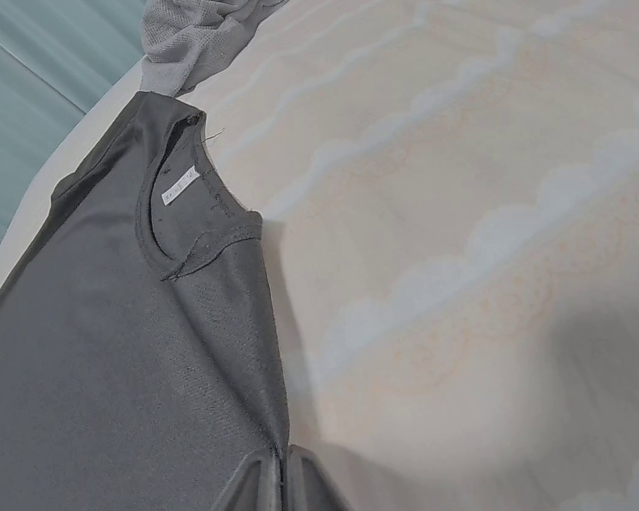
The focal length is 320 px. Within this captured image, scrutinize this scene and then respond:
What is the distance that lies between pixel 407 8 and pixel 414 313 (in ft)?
0.74

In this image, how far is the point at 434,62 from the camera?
0.15 meters

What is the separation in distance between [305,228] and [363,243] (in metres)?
0.03

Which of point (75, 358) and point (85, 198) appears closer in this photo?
point (75, 358)

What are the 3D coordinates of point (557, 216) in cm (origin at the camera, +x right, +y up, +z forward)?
(7.5, 1.4, 9.0)

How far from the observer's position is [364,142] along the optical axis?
0.14 meters

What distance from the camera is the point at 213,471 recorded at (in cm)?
9.3

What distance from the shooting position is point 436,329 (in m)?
0.09

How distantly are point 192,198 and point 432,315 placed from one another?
0.16 m

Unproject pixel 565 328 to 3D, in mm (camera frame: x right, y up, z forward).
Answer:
(67, -18, 74)

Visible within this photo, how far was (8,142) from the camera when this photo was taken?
1.20 metres

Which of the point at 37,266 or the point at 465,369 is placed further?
the point at 37,266

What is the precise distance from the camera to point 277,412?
94 millimetres

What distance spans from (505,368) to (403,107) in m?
0.12

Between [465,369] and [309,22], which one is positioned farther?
[309,22]

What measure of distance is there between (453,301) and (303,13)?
1.111 ft

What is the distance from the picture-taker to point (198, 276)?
5.46 inches

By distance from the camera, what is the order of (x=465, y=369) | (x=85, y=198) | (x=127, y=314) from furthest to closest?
(x=85, y=198) → (x=127, y=314) → (x=465, y=369)

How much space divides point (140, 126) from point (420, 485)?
367 millimetres

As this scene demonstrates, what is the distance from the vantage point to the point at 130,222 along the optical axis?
0.730 ft

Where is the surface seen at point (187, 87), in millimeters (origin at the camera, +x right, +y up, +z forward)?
(-145, 196, 325)

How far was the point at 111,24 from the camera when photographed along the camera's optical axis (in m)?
1.06

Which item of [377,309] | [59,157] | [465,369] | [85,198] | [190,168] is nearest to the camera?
[465,369]
